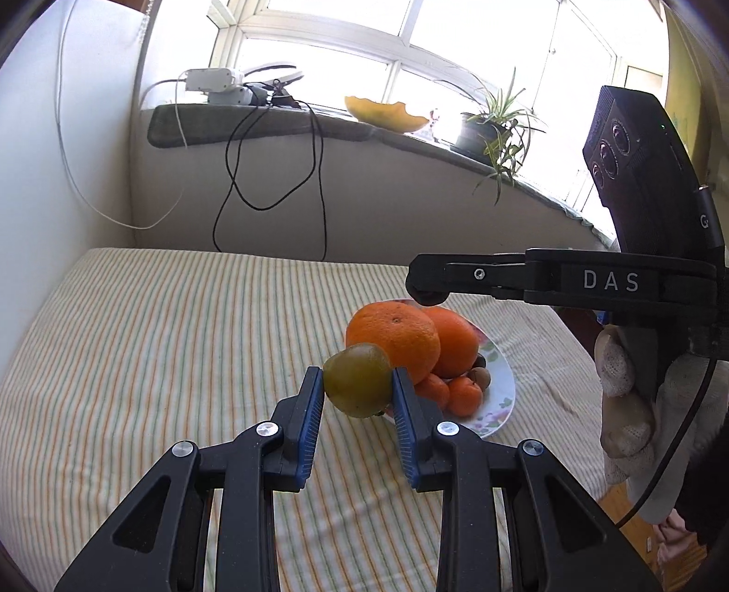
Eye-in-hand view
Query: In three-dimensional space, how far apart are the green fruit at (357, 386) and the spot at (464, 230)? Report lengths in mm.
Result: Approx. 626 mm.
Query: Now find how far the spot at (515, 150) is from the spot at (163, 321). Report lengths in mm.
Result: Approx. 638 mm.
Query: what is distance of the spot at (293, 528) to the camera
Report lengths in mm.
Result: Approx. 132 mm.
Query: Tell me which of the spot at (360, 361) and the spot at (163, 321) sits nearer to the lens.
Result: The spot at (360, 361).
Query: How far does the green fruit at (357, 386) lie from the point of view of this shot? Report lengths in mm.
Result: Approx. 117 mm.
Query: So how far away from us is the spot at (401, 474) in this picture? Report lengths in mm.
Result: Approx. 184 mm.
